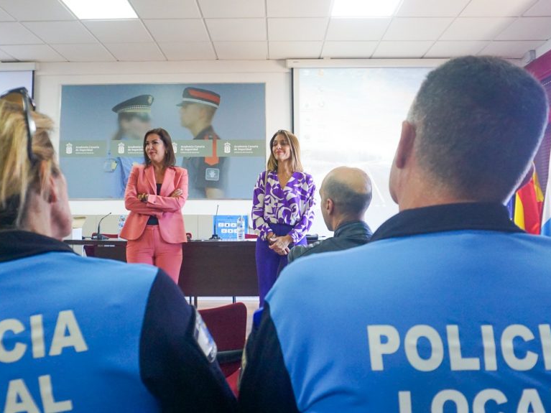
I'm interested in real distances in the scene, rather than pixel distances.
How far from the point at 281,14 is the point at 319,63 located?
1.21 metres

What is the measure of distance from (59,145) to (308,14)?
3470mm

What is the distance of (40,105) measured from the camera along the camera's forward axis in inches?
218

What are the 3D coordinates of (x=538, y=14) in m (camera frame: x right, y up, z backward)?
(2.72, 1.99, -4.54)

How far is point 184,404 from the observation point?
619 millimetres

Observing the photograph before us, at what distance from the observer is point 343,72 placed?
556 cm

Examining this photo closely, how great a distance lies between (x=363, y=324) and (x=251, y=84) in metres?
5.37

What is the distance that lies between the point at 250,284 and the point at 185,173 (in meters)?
1.14

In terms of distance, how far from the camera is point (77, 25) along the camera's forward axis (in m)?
4.62

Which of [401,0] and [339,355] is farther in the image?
[401,0]

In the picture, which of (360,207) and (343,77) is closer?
(360,207)

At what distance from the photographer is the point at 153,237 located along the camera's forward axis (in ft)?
10.1

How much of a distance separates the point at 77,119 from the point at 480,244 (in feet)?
19.1

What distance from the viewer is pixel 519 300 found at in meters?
0.53

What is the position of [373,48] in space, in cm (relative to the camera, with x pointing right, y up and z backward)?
(119, 192, -529)

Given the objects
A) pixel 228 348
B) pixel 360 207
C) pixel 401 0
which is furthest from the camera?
pixel 401 0

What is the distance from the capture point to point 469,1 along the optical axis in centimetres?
425

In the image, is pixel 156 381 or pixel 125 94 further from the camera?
pixel 125 94

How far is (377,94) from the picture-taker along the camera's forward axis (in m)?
5.56

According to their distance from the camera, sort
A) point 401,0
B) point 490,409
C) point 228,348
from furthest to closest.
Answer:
1. point 401,0
2. point 228,348
3. point 490,409

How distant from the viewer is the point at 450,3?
4286 millimetres

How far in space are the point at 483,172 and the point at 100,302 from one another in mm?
561

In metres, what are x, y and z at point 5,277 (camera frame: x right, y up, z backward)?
(-0.36, -0.09, -0.56)
